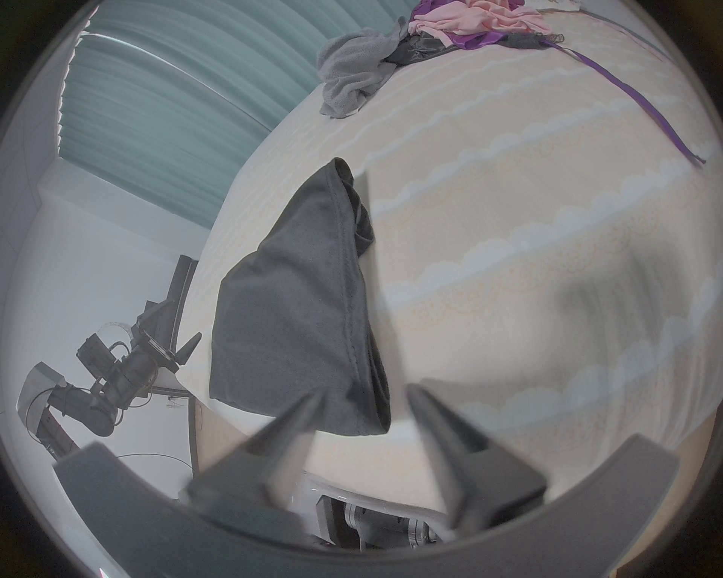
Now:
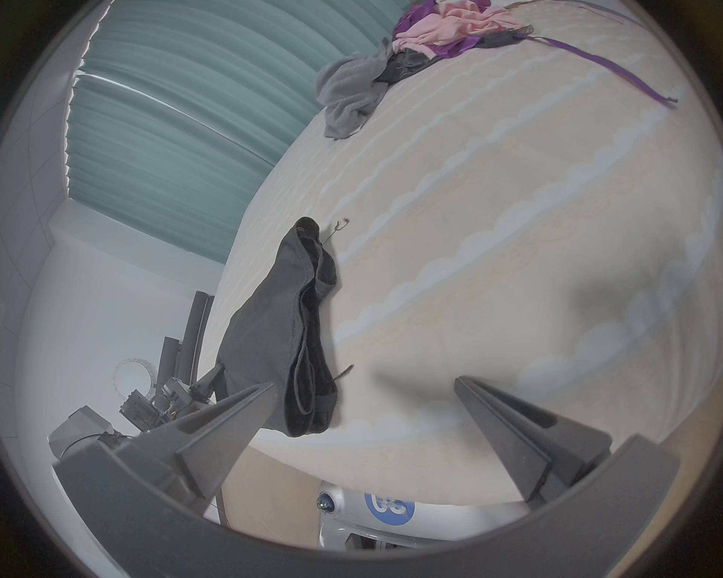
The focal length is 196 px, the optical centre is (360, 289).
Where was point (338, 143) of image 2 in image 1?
[333, 122]
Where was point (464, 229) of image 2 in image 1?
[432, 255]
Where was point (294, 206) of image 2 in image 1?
[281, 184]
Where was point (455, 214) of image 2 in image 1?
[427, 235]
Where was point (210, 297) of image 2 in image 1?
[194, 262]
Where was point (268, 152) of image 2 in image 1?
[266, 116]
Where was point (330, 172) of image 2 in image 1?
[320, 155]
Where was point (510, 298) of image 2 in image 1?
[459, 338]
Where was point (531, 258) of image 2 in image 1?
[490, 303]
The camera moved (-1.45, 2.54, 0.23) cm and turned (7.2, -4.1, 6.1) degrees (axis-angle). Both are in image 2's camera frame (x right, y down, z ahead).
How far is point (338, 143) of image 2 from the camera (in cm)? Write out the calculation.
In image 1: (333, 122)
Lens distortion: too large to triangulate
Depth ≈ 33.5 cm
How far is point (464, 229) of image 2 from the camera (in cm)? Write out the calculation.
In image 1: (432, 255)
Lens distortion: too large to triangulate
Depth ≈ 11.0 cm
